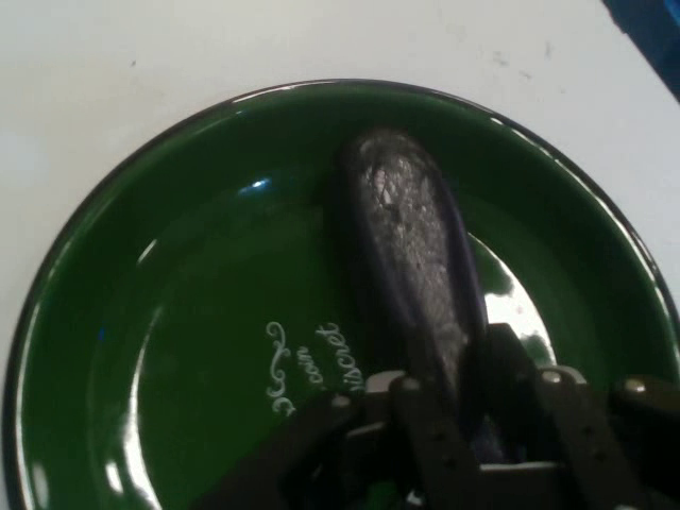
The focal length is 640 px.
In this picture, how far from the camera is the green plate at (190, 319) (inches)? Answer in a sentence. The depth is 9.2 inches.
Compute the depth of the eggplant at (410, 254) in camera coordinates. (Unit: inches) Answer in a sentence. I'd say 7.7 inches.
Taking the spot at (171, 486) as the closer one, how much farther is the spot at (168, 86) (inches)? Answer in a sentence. That's about 2.4 inches.
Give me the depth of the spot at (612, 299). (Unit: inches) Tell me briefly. Around 9.7 inches.
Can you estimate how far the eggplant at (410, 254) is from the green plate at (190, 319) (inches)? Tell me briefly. Best guess: 3.4 inches.
